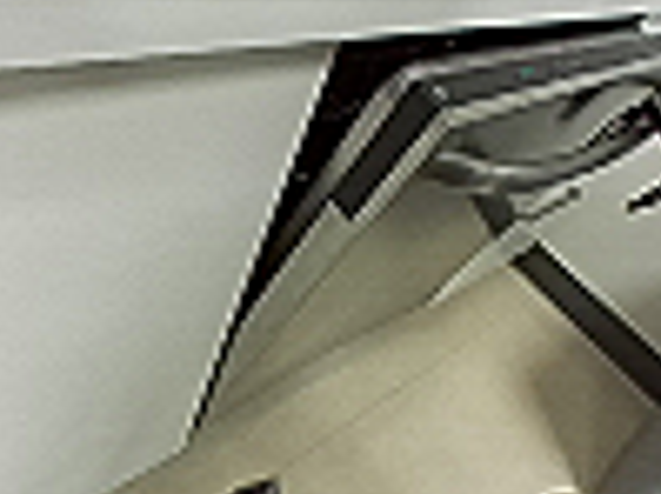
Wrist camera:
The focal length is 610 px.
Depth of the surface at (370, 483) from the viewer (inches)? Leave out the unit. 44.4
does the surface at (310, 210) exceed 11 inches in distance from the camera Yes.
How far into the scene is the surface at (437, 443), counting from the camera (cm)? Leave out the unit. 123.9
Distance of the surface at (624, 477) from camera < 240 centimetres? Yes.
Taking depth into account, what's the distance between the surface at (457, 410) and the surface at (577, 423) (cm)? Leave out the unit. 32.9
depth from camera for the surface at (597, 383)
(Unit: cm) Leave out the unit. 152.3
